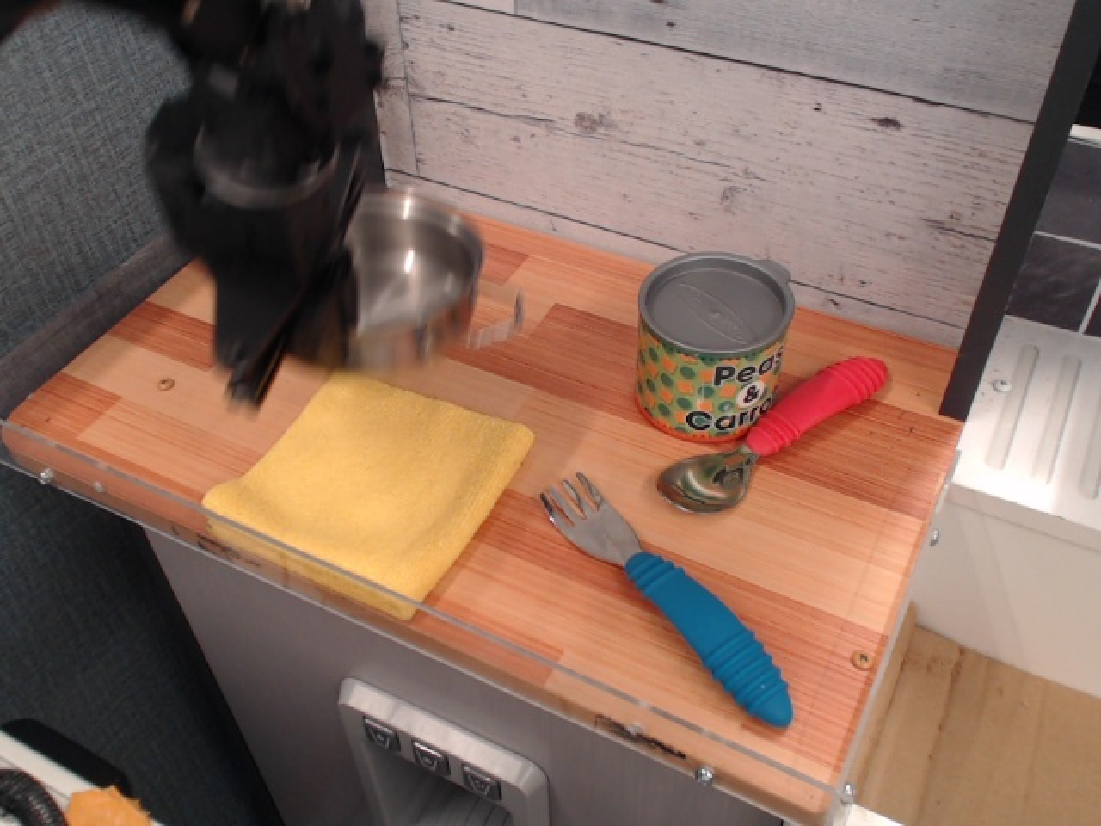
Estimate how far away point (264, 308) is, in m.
0.333
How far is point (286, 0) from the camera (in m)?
0.244
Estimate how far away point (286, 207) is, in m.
0.311
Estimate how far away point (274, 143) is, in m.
0.288
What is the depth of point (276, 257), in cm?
33.5
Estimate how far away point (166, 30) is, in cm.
21.9
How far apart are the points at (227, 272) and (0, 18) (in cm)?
15.4
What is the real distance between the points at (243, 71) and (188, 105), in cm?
4.9
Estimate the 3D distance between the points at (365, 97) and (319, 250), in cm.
6.0
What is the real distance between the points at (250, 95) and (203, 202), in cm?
5.5
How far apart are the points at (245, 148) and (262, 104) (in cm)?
2.5
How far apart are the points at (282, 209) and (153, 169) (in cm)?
4.0
